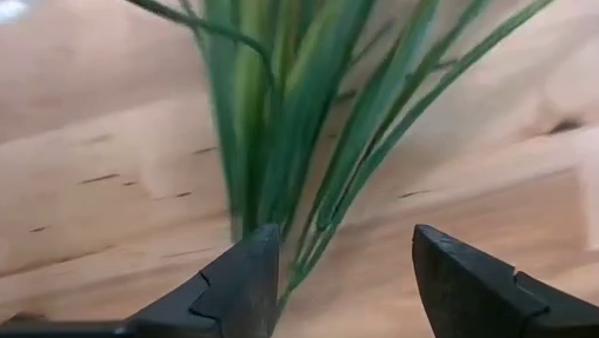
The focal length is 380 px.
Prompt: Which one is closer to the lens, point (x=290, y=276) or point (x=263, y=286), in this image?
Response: point (x=263, y=286)

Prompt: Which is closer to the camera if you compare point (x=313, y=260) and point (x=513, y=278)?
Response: point (x=513, y=278)

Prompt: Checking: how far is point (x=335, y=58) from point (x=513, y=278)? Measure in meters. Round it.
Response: around 0.08 m

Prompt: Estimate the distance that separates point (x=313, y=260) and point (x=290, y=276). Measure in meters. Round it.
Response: around 0.01 m

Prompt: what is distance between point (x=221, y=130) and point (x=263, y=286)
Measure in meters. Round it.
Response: around 0.06 m

